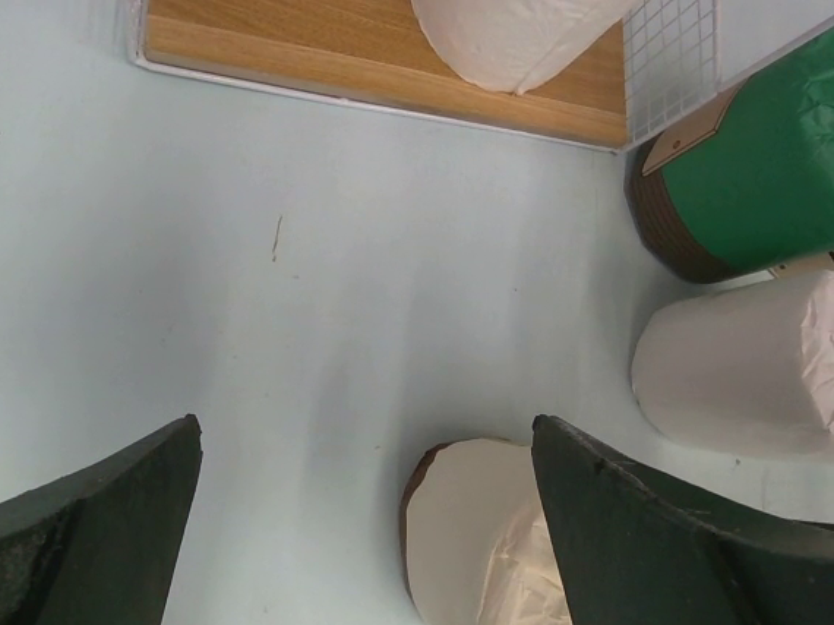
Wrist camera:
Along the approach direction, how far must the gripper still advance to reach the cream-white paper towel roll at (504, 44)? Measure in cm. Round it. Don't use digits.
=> Twenty-four centimetres.
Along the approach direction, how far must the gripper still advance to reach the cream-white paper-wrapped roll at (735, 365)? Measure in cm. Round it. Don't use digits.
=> Ten centimetres.
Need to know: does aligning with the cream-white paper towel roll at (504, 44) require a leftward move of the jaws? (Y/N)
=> N.
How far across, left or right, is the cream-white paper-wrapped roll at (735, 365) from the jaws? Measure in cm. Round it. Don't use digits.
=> Right: nineteen centimetres.
